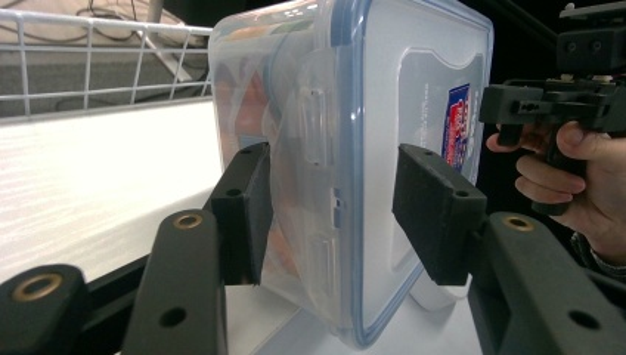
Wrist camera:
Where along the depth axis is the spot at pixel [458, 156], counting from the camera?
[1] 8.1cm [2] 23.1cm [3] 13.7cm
[2] 23.1cm
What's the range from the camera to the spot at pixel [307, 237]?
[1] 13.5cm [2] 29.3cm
[1] 13.5cm
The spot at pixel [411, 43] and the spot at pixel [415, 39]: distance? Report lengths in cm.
0.6cm
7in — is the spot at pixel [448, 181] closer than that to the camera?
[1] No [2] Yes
[2] Yes
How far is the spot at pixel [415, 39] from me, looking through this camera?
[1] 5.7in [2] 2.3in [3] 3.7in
[1] 5.7in
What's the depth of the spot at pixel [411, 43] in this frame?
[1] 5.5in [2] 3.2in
[1] 5.5in
